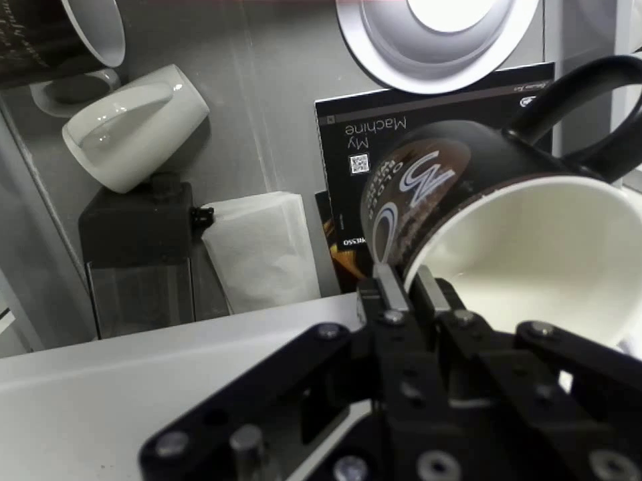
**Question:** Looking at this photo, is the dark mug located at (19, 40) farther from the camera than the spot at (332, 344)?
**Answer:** Yes.

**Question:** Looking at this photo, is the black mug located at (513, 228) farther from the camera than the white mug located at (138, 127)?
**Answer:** No.

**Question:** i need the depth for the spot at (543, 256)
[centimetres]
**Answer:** 20.4 centimetres.

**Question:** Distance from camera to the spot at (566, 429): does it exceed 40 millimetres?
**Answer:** Yes.

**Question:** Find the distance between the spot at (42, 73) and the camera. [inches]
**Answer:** 13.1 inches.

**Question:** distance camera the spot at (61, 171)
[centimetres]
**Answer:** 43.0 centimetres.

